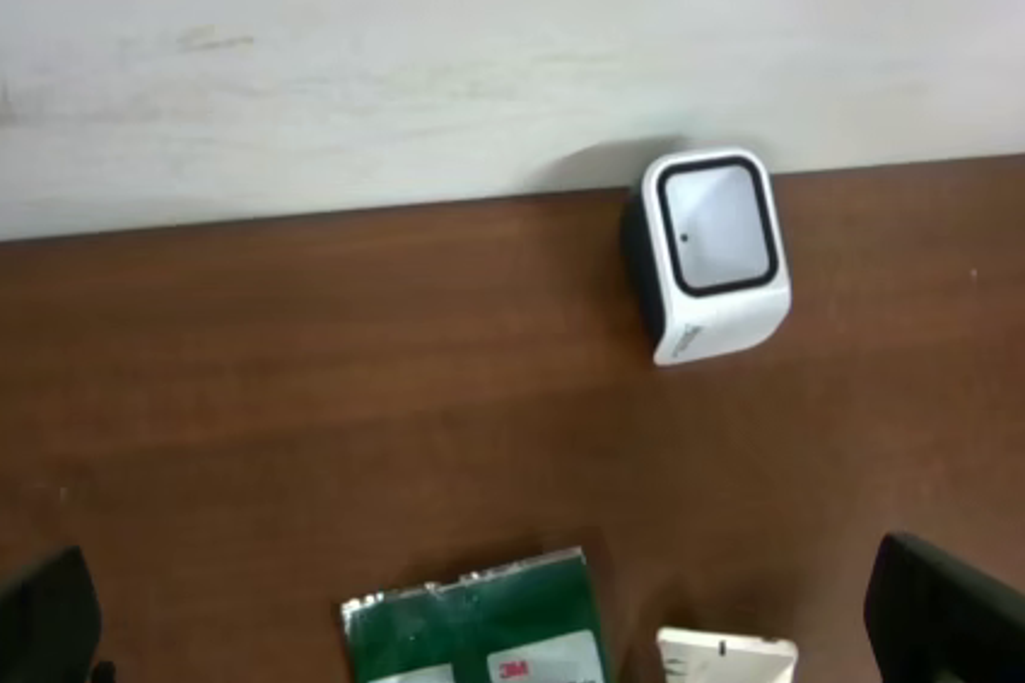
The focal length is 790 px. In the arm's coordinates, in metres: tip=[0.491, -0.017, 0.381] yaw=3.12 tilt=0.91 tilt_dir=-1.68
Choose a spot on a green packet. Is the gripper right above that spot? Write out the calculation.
Green packet: at (476, 650)
Spot straight below the gripper: (402, 658)
Gap right in the picture ≈ 0.041 m
Gap up in the picture ≈ 0.005 m
Picture right, in the arm's axes = (cos(yaw), sin(yaw)) = (cos(3.12), sin(3.12)) = (-1.000, 0.022)
Picture up, in the arm's axes = (-sin(yaw), cos(yaw)) = (-0.022, -1.000)
Move = gap right × picture right + gap up × picture up = 0.041 × (-1.000, 0.022) + 0.005 × (-0.022, -1.000) = (-0.041, -0.004) m
New position = tip + move = (0.491, -0.017) + (-0.041, -0.004) = (0.450, -0.021) m
Length of the move = √((-0.041)² + (-0.004)²) = 0.041 m
Lined up (within 0.02 m)? 0.041 ≥ 0.02, so no
